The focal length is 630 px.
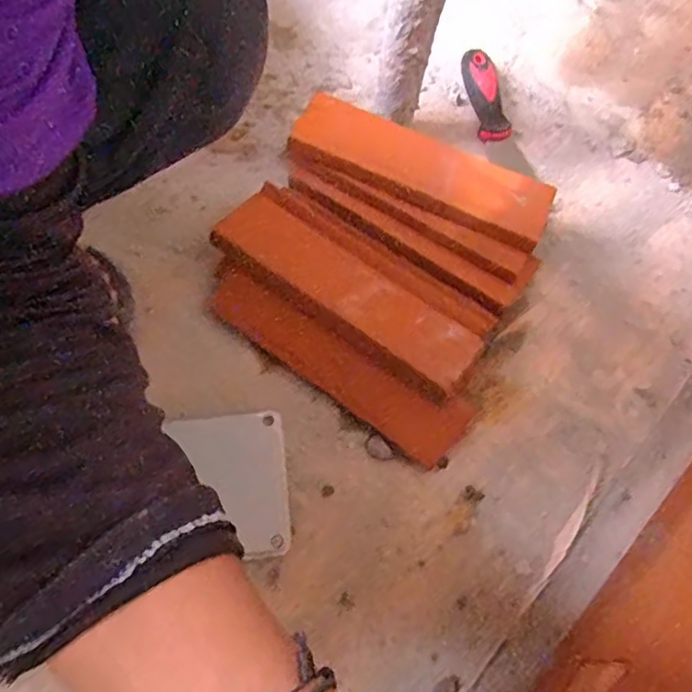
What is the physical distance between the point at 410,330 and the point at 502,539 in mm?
179

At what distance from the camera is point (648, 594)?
45.2 centimetres

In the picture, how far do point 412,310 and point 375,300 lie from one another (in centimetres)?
3.1

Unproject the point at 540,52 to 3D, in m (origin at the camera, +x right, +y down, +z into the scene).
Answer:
(0.225, -0.339, 0.729)

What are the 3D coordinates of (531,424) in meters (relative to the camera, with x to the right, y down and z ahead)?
(0.162, 0.069, 0.550)

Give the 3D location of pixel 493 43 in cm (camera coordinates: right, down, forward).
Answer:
(17.1, -35.0, 73.1)

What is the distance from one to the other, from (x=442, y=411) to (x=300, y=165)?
26.4 cm

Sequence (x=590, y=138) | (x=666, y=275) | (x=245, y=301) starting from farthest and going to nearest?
(x=590, y=138) → (x=666, y=275) → (x=245, y=301)

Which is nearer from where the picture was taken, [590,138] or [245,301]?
[245,301]

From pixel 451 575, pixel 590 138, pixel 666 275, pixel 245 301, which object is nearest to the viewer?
pixel 451 575

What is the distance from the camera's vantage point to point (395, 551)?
488 millimetres

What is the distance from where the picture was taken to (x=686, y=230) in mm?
645

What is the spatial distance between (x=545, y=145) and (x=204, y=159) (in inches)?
14.17

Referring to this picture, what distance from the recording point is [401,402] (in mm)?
484

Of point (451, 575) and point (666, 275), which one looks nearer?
point (451, 575)

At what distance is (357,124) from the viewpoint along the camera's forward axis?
0.559m

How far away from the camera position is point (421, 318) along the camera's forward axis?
0.504 m

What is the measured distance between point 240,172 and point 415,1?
23.3 cm

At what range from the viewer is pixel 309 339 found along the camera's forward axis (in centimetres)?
50.8

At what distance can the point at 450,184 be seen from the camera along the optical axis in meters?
0.546

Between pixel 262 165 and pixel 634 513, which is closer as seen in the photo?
pixel 634 513

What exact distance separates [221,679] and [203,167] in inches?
20.83

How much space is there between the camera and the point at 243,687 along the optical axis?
0.189 metres
